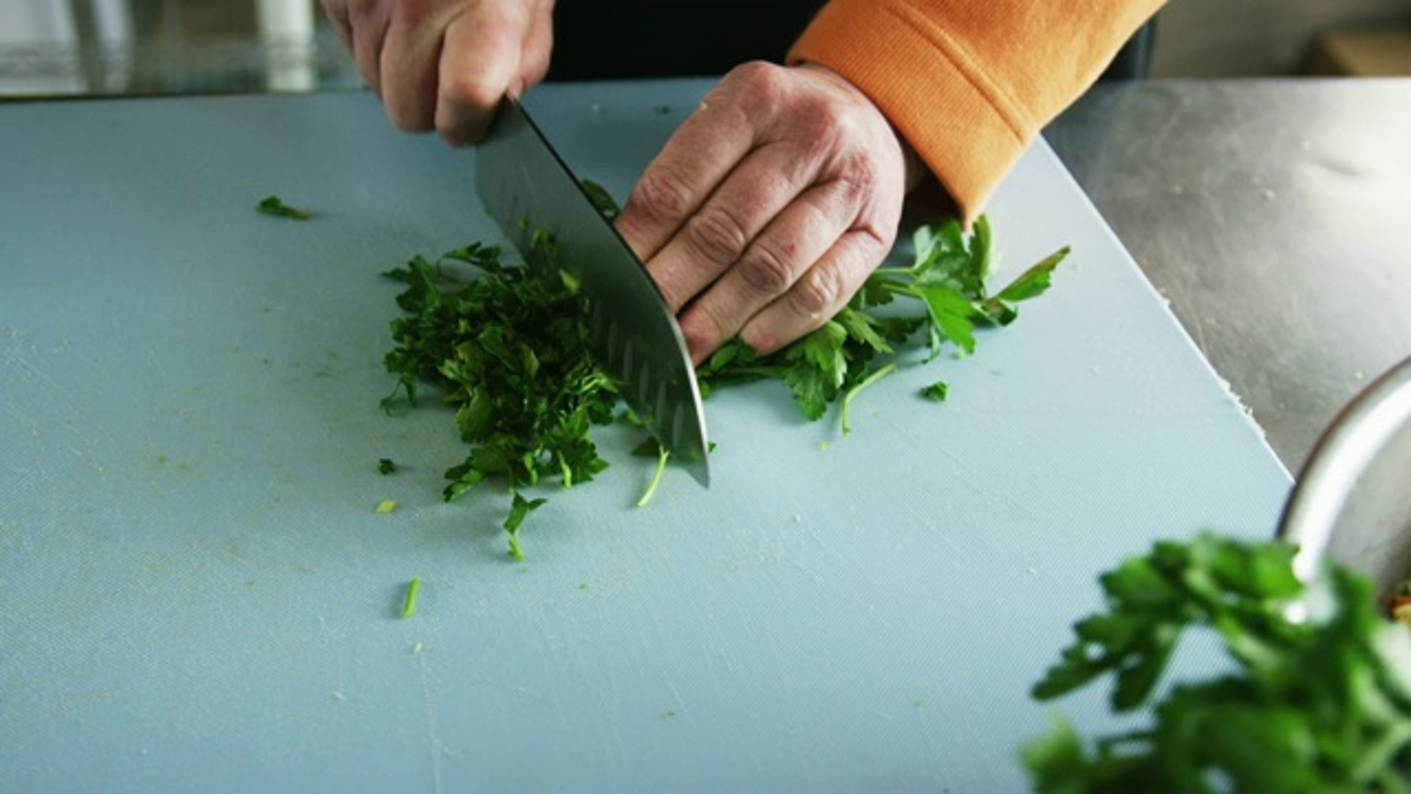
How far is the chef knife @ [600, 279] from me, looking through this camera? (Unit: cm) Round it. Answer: 94 cm
